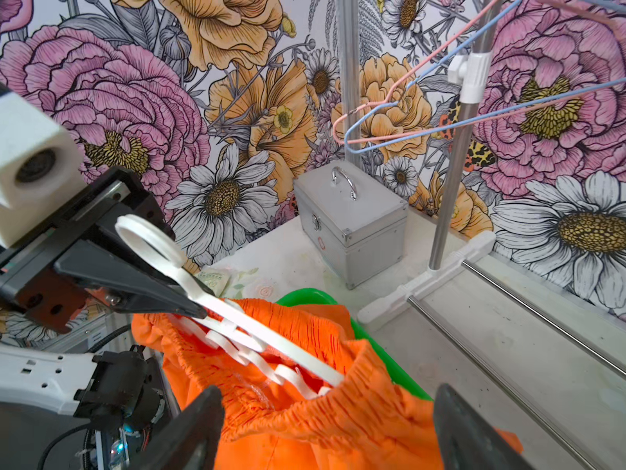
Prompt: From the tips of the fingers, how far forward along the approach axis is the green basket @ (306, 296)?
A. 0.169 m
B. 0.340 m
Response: B

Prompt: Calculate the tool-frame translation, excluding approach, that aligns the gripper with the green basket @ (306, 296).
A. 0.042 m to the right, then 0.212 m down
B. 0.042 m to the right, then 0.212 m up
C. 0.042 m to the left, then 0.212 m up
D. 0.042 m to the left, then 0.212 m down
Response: D

